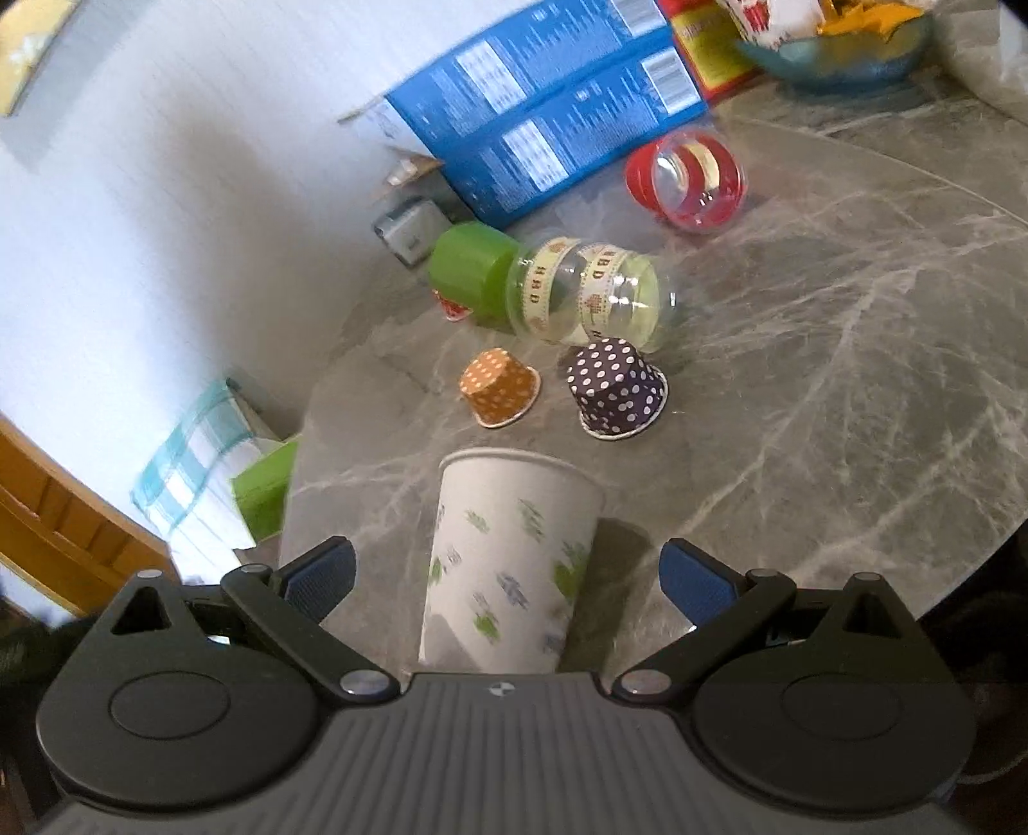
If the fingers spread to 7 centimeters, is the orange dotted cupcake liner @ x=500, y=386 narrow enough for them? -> Yes.
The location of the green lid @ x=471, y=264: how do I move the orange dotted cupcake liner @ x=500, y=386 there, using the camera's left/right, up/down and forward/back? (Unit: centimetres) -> left: 2.2, up: 9.7 and forward: 5.6
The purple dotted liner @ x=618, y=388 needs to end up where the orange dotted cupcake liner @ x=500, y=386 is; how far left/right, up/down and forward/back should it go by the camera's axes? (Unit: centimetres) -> left: 5.6, up: 0.6 and forward: 6.4
